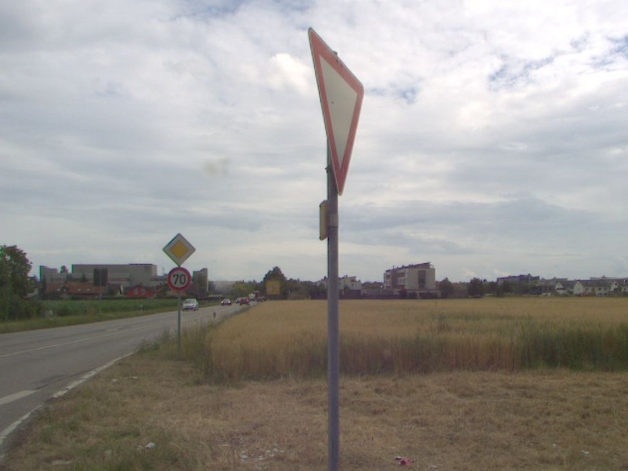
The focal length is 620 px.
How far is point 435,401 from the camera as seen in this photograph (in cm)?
919

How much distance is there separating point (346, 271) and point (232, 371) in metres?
9.78

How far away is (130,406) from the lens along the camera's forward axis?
348 inches

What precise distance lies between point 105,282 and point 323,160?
57644 millimetres

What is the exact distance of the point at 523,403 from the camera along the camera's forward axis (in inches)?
357

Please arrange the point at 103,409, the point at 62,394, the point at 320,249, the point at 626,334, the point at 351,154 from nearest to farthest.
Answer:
the point at 320,249 < the point at 351,154 < the point at 103,409 < the point at 62,394 < the point at 626,334

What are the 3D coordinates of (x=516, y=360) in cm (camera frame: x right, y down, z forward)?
(437, 257, 1289)

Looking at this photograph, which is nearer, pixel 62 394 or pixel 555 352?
pixel 62 394

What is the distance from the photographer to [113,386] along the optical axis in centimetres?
1081

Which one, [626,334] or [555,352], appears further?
[626,334]

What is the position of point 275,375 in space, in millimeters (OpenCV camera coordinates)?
(-766, 2692, 12316)

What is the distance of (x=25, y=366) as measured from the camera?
14.8 metres

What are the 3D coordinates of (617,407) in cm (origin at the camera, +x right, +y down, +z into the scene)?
(446, 241, 861)

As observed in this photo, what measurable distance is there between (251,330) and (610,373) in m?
9.49

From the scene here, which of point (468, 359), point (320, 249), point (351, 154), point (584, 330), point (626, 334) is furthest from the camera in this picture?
point (626, 334)

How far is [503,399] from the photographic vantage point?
31.0 ft

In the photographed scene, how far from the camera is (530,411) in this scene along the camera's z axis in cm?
835

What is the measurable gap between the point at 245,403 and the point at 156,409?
1.23m

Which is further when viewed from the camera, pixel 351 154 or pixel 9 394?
pixel 9 394

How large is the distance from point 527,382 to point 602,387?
1350 mm

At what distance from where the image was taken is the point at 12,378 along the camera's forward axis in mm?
12464

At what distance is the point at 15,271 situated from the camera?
59.9 meters

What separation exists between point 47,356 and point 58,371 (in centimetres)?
424
